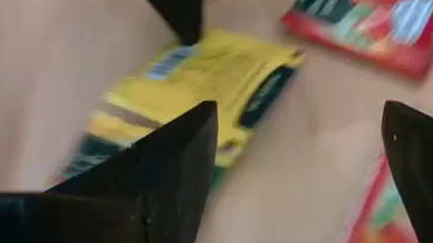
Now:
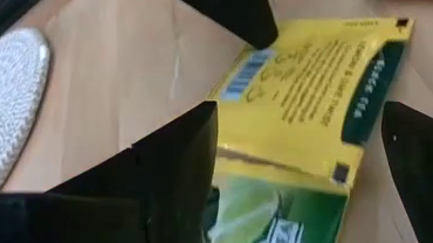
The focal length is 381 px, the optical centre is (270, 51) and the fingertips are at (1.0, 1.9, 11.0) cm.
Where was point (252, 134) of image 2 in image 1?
[167, 110]
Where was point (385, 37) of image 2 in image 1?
[282, 62]
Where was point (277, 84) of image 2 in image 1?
[195, 76]
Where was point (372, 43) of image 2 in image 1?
[272, 64]
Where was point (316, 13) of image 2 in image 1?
[237, 30]
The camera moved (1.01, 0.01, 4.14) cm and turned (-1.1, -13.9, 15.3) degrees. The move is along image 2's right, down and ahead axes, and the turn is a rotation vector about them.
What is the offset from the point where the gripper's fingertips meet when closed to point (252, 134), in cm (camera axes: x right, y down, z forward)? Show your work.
Match in image 1: (167, 110)
Lens distortion: small
With the camera's turn undone = (167, 110) rotated by (1.1, 13.9, -15.3) degrees = (278, 113)
Shift in x = 278 - 252 = 26 px
Pixels from centre = 278 - 270 = 8 px
Depth = (focal length * move right - pixels from centre * move ahead) / shift = (381 * 1.01 - 8 * 4.14) / 26 = (384.81 - 33.12) / 26 = 351.69 / 26 = 13.5 cm
Right of the camera = (x - centre x) * depth / focal length = (252 - 270) * 13.5 / 381 = -0.6 cm
Down from the camera = (y - centre y) * depth / focal length = (134 - 51) * 13.5 / 381 = 2.9 cm
From the fingertips = (right, down, depth) - fingertips = (-0.6, 2.9, 13.5) - (1.0, 1.9, 11.0) = (-1.6, 1.0, 2.5) cm
Between the fingers? no
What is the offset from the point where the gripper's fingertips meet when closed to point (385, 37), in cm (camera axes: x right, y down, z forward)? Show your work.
Match in image 1: (282, 62)
Lens distortion: small
With the camera's turn undone = (282, 62) rotated by (1.1, 13.9, -15.3) degrees = (378, 39)
Shift in x = 378 - 385 = -7 px, too small to triangulate
Depth ≈ 13.4 cm
Right of the camera = (x - centre x) * depth / focal length = (385 - 270) * 13.4 / 381 = 4.0 cm
Down from the camera = (y - centre y) * depth / focal length = (37 - 51) * 13.4 / 381 = -0.5 cm
From the fingertips = (right, down, depth) - fingertips = (4.0, -0.5, 13.4) - (1.0, 1.9, 11.0) = (3.0, -2.4, 2.4) cm
Between the fingers? no
